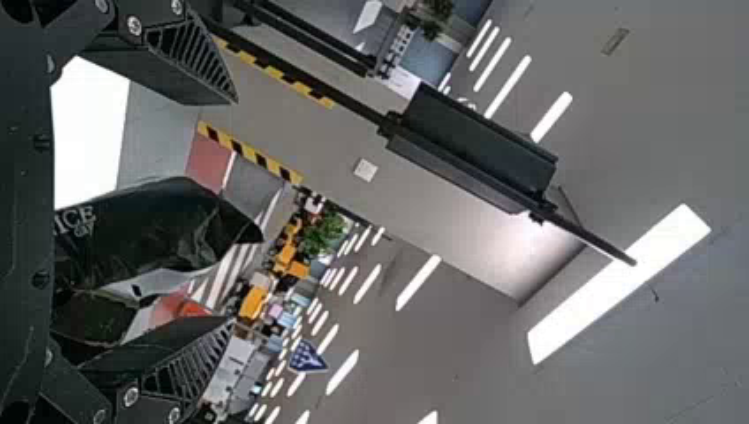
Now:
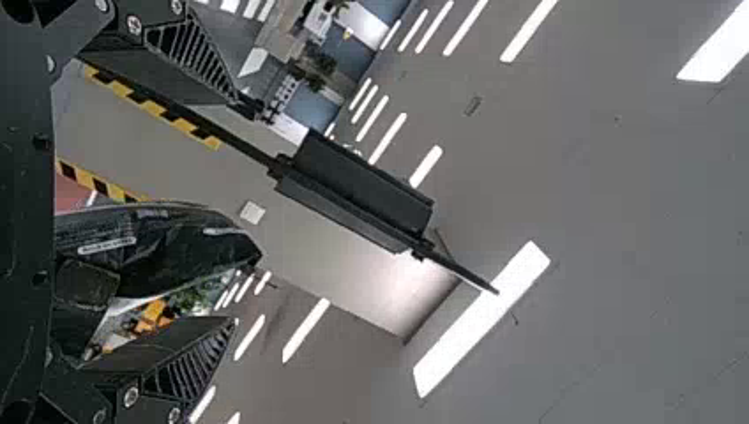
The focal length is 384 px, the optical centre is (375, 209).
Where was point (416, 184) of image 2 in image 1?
[538, 138]
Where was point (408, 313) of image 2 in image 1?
[525, 275]
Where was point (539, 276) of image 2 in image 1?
[692, 247]
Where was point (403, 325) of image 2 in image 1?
[518, 287]
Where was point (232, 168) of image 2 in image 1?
[346, 127]
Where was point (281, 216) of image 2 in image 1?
[394, 173]
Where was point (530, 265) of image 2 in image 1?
[681, 233]
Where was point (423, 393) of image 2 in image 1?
[536, 360]
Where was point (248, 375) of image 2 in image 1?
[364, 319]
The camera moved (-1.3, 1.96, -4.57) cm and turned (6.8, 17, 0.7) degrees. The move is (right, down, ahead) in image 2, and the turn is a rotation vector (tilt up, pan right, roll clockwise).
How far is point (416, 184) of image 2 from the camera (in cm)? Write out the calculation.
In image 1: (538, 138)
Lens distortion: small
Corrected for the turn = (538, 138) rotated by (-6.8, -17, -0.7) degrees = (413, 187)
Disparity in x = 413 - 416 = -3 px, too small to triangulate
Depth: about 445.9 cm
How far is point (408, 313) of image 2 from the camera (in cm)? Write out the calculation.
In image 1: (525, 275)
Lens distortion: small
Corrected for the turn = (525, 275) rotated by (-6.8, -17, -0.7) degrees = (407, 316)
Disparity in y = 316 - 313 = 3 px, too small to triangulate
Depth: about 286.4 cm
